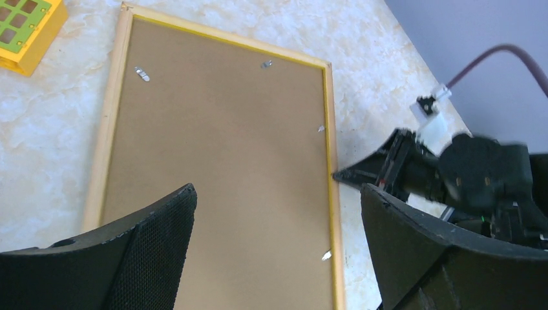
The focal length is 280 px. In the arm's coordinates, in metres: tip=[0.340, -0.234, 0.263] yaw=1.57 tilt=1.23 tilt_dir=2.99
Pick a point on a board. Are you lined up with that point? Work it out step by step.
Board: pixel (223, 126)
Spot straight below the gripper: (204, 225)
Error right in the picture ≈ 0.014 m
Error up in the picture ≈ 0.139 m
Picture right, in the arm's axes = (cos(yaw), sin(yaw)) = (cos(1.57), sin(1.57)) = (0.001, 1.000)
Picture up, in the arm's axes = (-sin(yaw), cos(yaw)) = (-1.000, 0.001)
Move = error right * picture right + error up * picture up = 0.014 * (0.001, 1.000) + 0.139 * (-1.000, 0.001) = (-0.139, 0.014) m
New position = tip + move = (0.340, -0.234) + (-0.139, 0.014) = (0.201, -0.220) m
Distance to move = sqrt((-0.139)^2 + 0.014^2) = 0.140 m
Lined up (within 0.02 m)? 0.140 >= 0.02, so no
